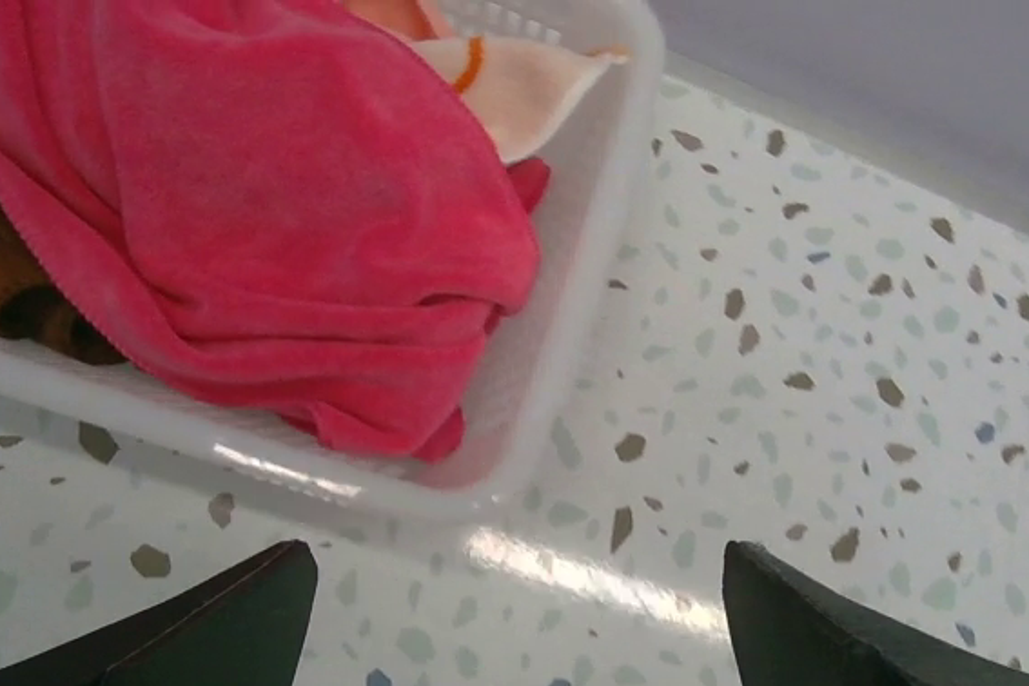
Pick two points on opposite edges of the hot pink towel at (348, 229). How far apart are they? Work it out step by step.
Actual size: about 20.3 cm
Opposite edges: (19, 229), (530, 229)
Size in pixels = 530 - 19 = 511 px
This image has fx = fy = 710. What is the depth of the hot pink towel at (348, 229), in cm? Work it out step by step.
Distance from the camera = focal length * actual size / size in pixels = 710 * 20.3 / 511 = 28.2 cm
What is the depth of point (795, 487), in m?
0.410
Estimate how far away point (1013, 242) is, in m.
0.481
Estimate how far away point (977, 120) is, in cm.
45.5
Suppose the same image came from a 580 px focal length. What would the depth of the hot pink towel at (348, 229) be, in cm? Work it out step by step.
Distance from the camera = focal length * actual size / size in pixels = 580 * 20.3 / 511 = 23.0 cm
